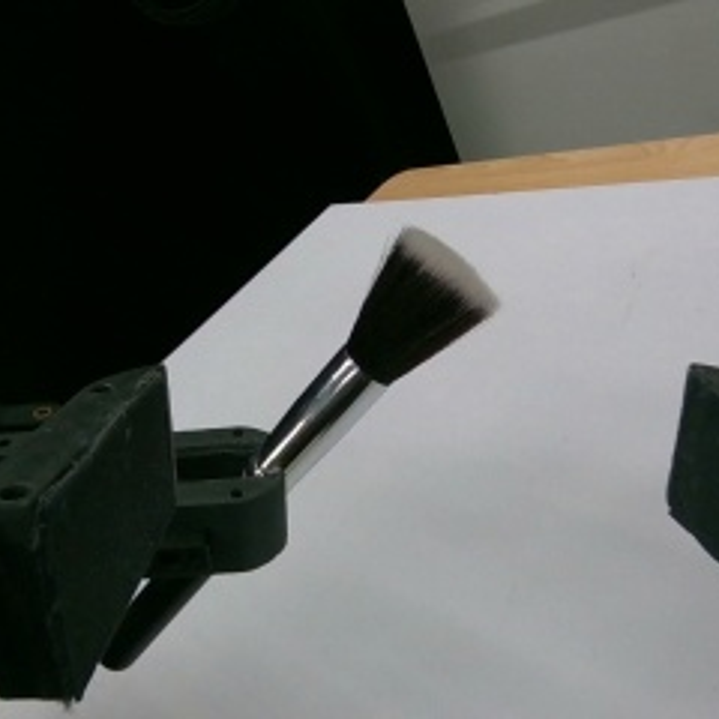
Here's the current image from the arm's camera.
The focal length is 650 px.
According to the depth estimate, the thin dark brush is 13.0cm from the camera.
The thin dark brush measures 2.0cm across.
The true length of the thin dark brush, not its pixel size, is 3.1cm.
